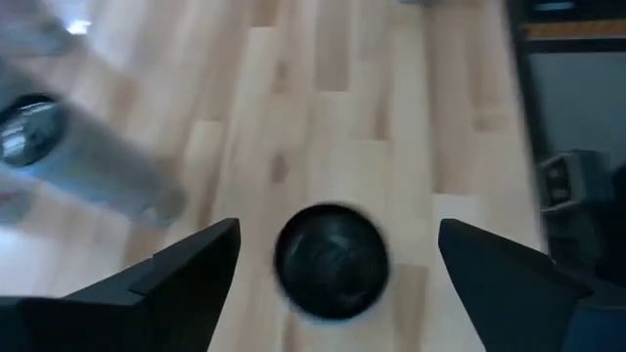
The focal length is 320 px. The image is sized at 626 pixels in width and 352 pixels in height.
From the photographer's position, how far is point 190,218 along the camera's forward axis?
1.076 feet

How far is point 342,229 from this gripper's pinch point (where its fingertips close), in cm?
4.2

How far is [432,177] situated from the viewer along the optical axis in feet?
1.039

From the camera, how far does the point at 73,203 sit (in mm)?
348

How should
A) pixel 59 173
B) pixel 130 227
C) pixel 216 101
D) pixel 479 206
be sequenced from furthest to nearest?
pixel 216 101 → pixel 130 227 → pixel 479 206 → pixel 59 173

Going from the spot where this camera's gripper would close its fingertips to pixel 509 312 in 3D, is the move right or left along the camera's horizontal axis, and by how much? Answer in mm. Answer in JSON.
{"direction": "right", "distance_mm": 36}

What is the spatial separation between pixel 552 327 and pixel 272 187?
0.284 meters

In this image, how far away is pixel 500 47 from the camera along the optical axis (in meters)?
0.365

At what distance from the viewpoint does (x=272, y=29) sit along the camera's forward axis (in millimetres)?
412

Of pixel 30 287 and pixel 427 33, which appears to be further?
pixel 427 33

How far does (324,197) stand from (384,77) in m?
0.160

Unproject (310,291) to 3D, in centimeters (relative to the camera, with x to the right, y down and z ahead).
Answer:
(-0.2, 5.1, 14.4)

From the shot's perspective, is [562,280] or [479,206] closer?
[562,280]

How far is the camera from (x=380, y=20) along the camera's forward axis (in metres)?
0.399

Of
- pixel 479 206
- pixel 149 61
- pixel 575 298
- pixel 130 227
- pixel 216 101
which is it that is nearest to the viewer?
pixel 575 298

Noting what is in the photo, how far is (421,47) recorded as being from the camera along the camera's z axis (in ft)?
1.238

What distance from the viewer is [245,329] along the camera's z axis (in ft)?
0.931

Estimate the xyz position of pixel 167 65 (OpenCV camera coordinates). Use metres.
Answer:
(-0.192, -0.148, 0.409)

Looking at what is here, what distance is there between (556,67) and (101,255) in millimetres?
529

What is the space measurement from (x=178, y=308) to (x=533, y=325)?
77 millimetres

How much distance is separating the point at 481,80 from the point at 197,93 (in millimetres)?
333

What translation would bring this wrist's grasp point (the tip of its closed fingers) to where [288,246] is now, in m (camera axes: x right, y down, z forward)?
(-0.023, 0.014, 0.043)

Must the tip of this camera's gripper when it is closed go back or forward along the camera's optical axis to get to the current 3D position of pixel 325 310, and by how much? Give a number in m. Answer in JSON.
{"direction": "forward", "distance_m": 0.031}

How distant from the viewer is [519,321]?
72 millimetres

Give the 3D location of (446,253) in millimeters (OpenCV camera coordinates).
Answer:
(43, 25, 104)

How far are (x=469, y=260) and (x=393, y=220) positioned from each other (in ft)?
0.717

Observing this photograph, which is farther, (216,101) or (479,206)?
(216,101)
